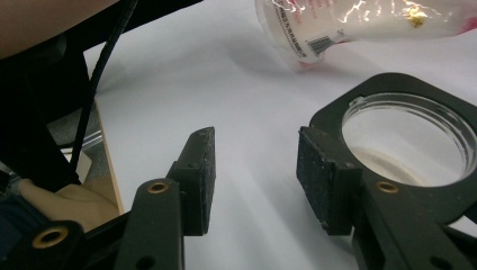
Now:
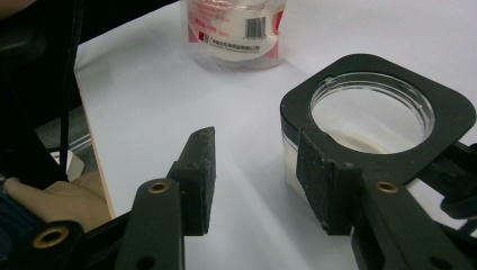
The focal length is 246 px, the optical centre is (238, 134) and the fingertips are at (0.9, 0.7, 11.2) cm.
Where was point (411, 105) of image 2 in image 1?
[448, 129]
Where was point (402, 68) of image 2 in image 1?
[440, 90]
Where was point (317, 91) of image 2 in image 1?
[348, 111]
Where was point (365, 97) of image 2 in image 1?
[397, 118]
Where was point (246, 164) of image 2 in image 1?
[264, 178]
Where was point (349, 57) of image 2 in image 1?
[382, 76]
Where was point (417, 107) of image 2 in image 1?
[457, 132]
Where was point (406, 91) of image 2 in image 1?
[444, 115]
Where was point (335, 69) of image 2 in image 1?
[367, 88]
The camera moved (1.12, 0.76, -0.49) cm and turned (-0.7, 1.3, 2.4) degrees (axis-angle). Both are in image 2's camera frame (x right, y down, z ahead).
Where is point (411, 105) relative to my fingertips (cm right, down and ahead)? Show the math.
In image 1: (448, 129)
Lens distortion: small
Corrected for the turn = (448, 129) rotated by (0.7, -1.3, -2.4) degrees = (438, 118)
Disparity in x = 438 - 411 = 27 px
Pixels from centre = 438 - 238 = 200 px
Depth = (focal length × move right - pixels from centre × move ahead) / disparity = (246 × 1.12 - 200 × (-0.49)) / 27 = (275.52 - (-98)) / 27 = 373.52 / 27 = 13.8 cm
Right of the camera = (x - centre x) × depth / focal length = (411 - 238) × 13.8 / 246 = 9.7 cm
Down from the camera = (y - centre y) × depth / focal length = (105 - 134) × 13.8 / 246 = -1.6 cm
From the fingertips = (right, down, depth) - fingertips = (9.7, -1.6, 13.8) - (0.9, 0.7, 11.2) = (8.8, -2.3, 2.6) cm
Between the fingers? no
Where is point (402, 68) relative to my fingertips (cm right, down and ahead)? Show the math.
In image 1: (440, 90)
Lens distortion: small
Corrected for the turn = (440, 90) rotated by (0.7, -1.3, -2.4) degrees = (429, 80)
Disparity in x = 429 - 402 = 27 px
Pixels from centre = 429 - 238 = 191 px
Depth = (focal length × move right - pixels from centre × move ahead) / disparity = (246 × 1.12 - 191 × (-0.49)) / 27 = (275.52 - (-93.59)) / 27 = 369.11 / 27 = 13.7 cm
Right of the camera ≈ 9.3 cm
Down from the camera ≈ -3.8 cm
From the fingertips = (right, down, depth) - fingertips = (9.3, -3.8, 13.7) - (0.9, 0.7, 11.2) = (8.4, -4.5, 2.5) cm
Between the fingers? no
